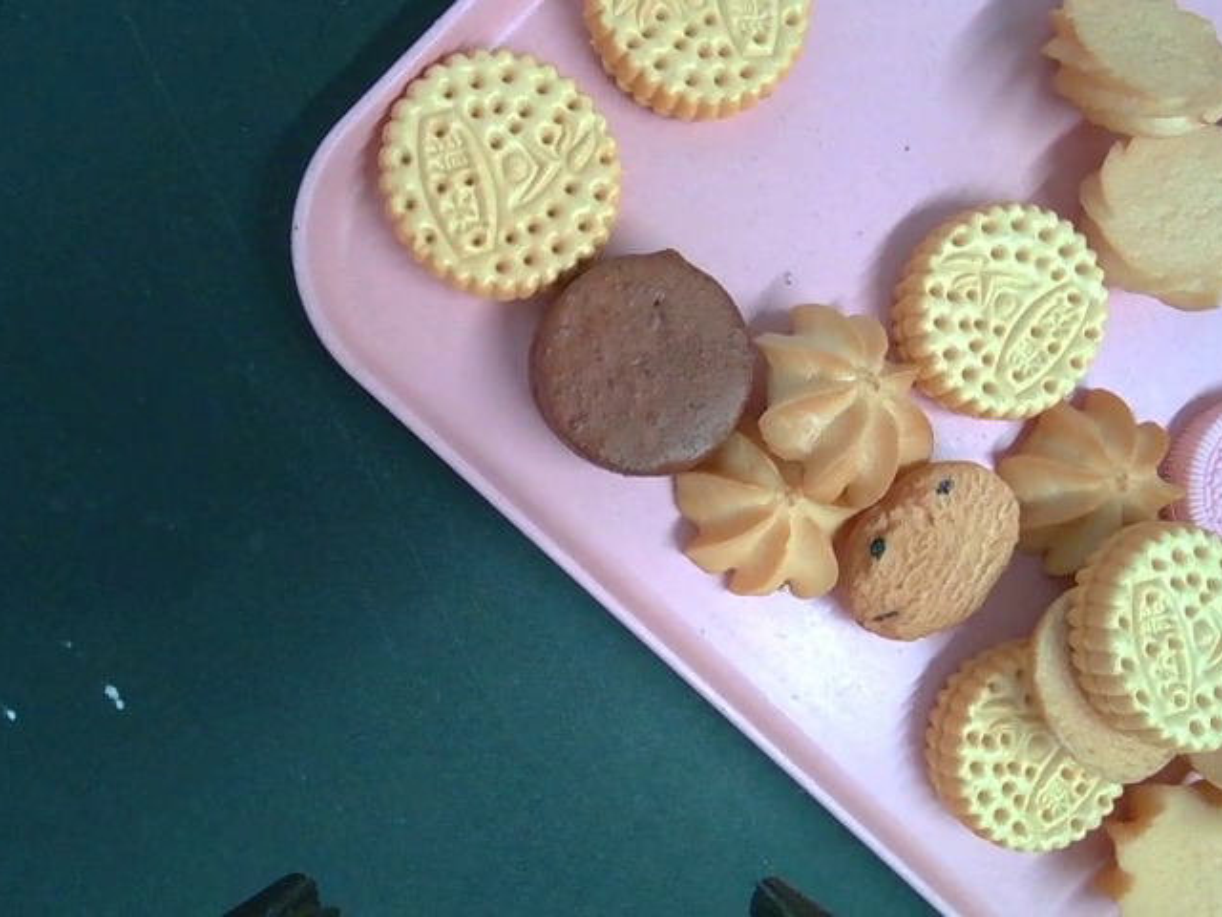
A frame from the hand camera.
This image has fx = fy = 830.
How much jaw opening does the dark brown cookie require?
Answer:
About 0.044 m
